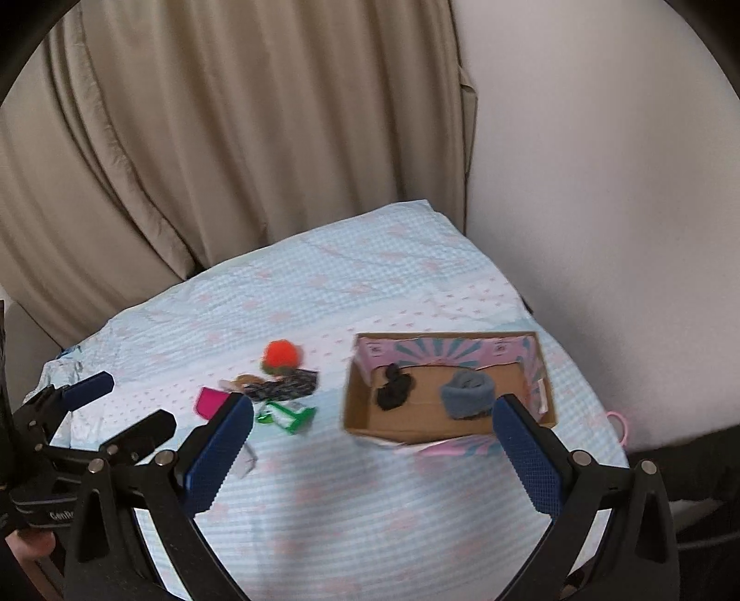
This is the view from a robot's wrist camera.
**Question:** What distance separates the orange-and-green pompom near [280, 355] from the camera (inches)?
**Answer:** 20.2in from the camera.

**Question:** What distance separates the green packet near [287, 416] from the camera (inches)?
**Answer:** 17.6in from the camera.

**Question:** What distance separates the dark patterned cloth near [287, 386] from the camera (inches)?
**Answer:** 19.4in from the camera.

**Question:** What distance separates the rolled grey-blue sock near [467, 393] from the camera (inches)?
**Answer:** 15.4in from the camera.

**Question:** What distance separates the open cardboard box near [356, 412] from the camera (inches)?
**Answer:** 16.7in from the camera.

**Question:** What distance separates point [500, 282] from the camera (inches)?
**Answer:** 23.7in from the camera.

